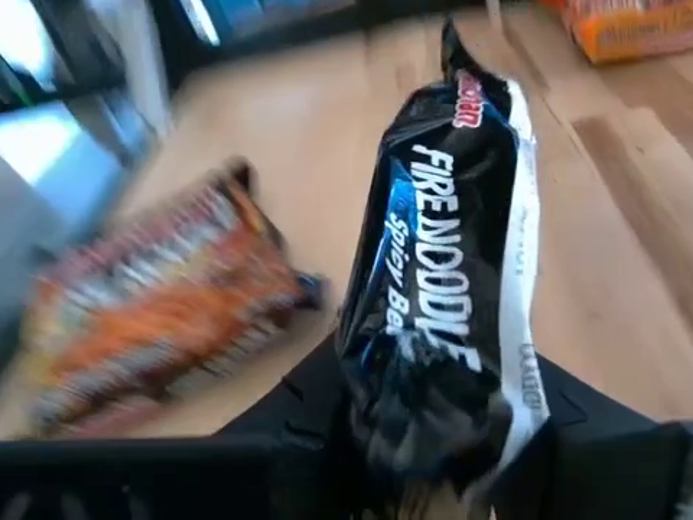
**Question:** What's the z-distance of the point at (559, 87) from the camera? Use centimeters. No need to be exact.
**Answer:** 31

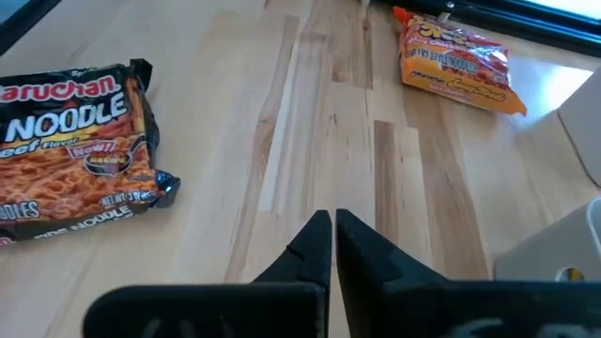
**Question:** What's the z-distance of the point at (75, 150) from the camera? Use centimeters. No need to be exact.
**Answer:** 18

